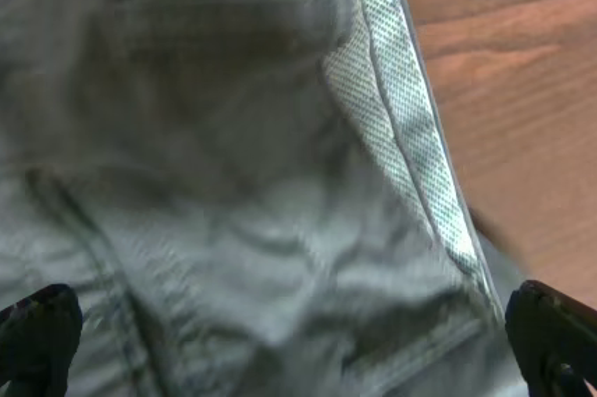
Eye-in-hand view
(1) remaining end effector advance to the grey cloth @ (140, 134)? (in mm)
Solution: 94 millimeters
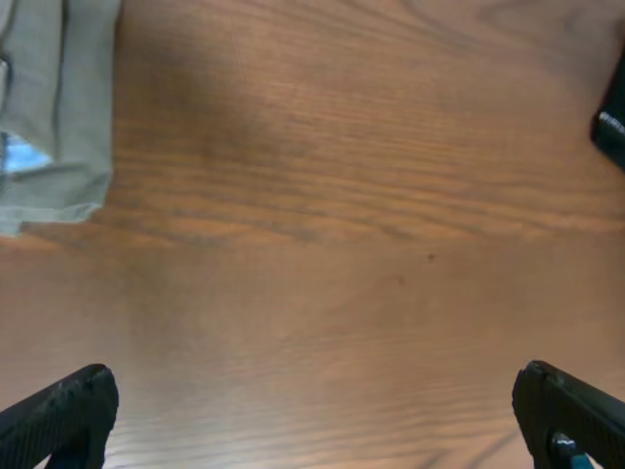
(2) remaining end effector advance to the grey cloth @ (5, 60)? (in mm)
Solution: 189 millimeters
